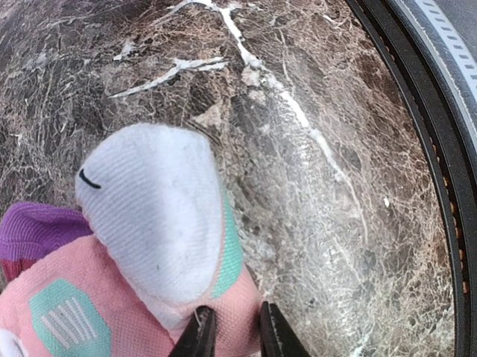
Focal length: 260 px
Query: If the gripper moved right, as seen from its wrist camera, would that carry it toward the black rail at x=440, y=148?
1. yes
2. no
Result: 1.
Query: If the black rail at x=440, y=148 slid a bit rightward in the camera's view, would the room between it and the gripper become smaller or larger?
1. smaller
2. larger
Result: 2.
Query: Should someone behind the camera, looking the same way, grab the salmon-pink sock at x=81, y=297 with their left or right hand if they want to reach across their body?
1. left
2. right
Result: 2.
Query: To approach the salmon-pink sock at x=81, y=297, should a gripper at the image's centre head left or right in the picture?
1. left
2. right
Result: 1.
